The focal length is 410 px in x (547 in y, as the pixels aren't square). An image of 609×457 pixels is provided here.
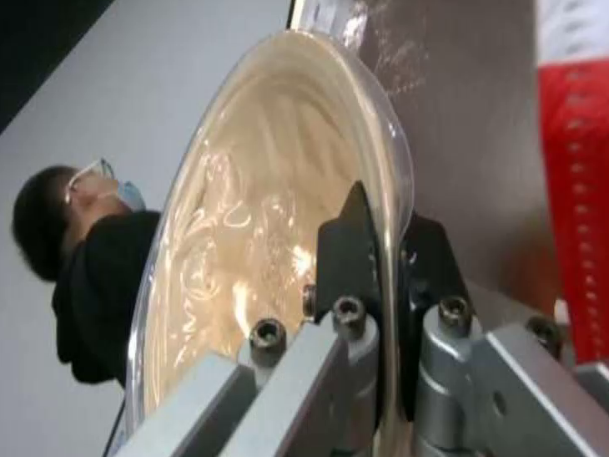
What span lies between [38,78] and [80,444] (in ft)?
7.787

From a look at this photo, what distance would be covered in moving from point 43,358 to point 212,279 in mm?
2811

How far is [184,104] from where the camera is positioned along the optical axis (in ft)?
10.803

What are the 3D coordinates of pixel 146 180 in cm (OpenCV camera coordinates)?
(-113.1, -26.3, 301.3)

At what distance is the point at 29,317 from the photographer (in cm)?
262.4

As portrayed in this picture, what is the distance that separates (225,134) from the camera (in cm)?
21.6

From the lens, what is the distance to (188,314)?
8.32 inches

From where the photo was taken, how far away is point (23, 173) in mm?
3049

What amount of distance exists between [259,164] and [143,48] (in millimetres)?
3770

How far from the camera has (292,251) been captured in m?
0.195

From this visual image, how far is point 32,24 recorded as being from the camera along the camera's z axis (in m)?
3.361

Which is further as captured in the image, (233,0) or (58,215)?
(233,0)

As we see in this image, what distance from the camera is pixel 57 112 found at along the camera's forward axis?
3293mm

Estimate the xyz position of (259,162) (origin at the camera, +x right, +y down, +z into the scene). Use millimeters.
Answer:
(-22, -25, 206)

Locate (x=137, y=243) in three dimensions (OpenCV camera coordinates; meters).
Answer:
(-0.287, 0.019, 0.725)

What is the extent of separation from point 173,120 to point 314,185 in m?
3.268

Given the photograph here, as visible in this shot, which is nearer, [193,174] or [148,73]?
[193,174]

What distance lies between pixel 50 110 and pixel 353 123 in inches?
149.43

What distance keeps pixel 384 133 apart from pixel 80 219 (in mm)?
1010

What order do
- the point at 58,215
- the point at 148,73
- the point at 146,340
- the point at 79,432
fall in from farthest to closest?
the point at 148,73
the point at 79,432
the point at 58,215
the point at 146,340

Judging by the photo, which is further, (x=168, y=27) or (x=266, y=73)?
(x=168, y=27)

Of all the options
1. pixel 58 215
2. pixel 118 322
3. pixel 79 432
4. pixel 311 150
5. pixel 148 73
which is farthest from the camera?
pixel 148 73

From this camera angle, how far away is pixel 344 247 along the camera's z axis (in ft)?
0.386
